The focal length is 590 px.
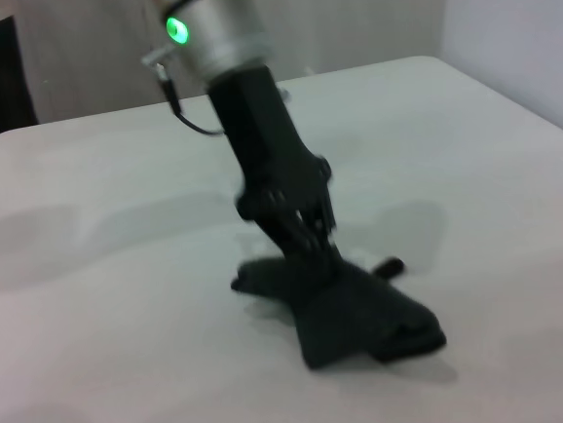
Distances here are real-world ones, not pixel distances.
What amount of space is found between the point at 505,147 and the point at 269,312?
328 millimetres

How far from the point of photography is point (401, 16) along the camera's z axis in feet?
3.354

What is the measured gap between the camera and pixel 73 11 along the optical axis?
165.9 cm

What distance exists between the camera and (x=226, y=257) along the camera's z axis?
47.5 cm

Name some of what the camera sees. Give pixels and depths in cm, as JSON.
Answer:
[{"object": "rag", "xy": [353, 316], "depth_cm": 35.8}]

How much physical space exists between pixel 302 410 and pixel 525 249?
231mm

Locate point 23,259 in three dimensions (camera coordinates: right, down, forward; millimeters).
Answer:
(-209, 39, 484)

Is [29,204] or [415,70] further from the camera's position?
[415,70]

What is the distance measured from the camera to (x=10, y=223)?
528 millimetres

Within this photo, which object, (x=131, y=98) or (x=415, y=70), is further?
(x=131, y=98)

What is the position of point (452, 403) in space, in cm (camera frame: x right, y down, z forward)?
(10.1, 11.3, 35.2)

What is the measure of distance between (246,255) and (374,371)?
0.487 ft

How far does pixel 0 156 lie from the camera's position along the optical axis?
25.00 inches

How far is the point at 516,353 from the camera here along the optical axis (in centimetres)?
38.2

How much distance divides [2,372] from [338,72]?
0.559 metres

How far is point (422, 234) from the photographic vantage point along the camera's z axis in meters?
0.490

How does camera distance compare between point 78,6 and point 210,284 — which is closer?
point 210,284

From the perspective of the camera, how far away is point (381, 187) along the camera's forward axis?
1.807 ft
